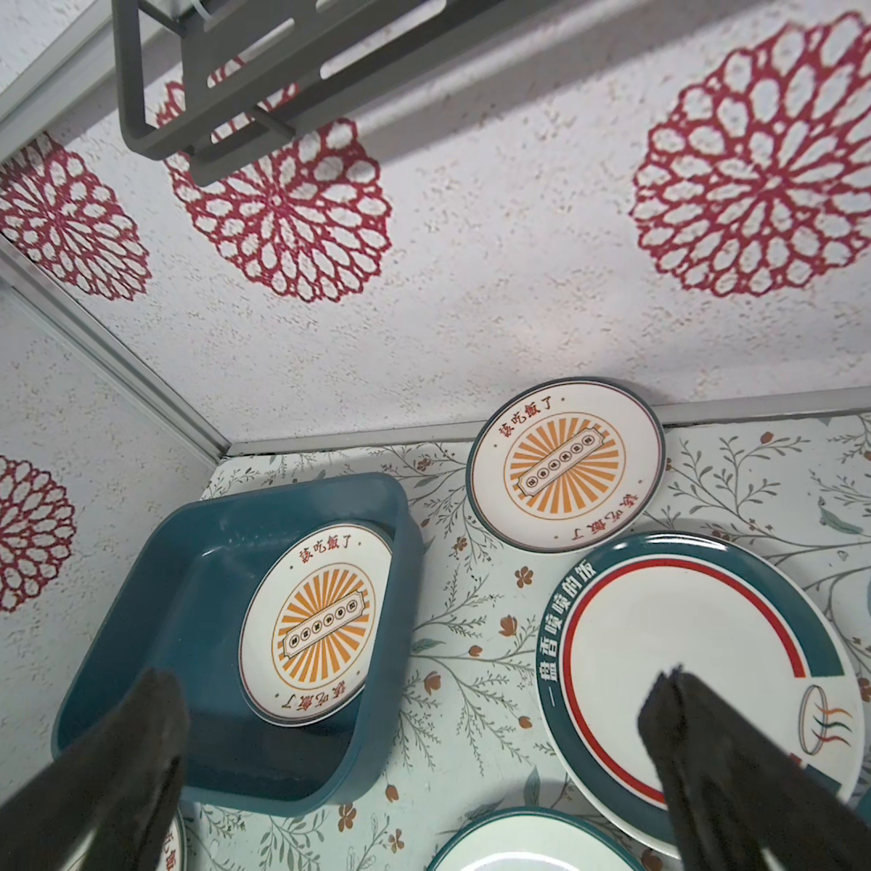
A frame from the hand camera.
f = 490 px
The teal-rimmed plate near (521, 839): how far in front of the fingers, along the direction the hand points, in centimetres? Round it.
Approximately 10 centimetres.

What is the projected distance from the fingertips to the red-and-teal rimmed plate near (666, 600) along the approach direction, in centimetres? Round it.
Approximately 19 centimetres.

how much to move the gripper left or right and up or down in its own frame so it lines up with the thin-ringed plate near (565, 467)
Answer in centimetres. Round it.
Right by 13 centimetres, then down by 15 centimetres.

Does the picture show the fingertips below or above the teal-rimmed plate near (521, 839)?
Above.

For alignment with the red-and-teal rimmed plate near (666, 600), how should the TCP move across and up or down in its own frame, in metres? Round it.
Right by 0.17 metres, then down by 0.17 metres.

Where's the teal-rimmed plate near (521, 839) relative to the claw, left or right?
Right.

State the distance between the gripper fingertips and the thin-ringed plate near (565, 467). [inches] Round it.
Approximately 15 inches.

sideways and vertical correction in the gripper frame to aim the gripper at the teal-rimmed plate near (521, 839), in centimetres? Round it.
Right by 6 centimetres, then down by 26 centimetres.

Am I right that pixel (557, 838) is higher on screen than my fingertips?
No.

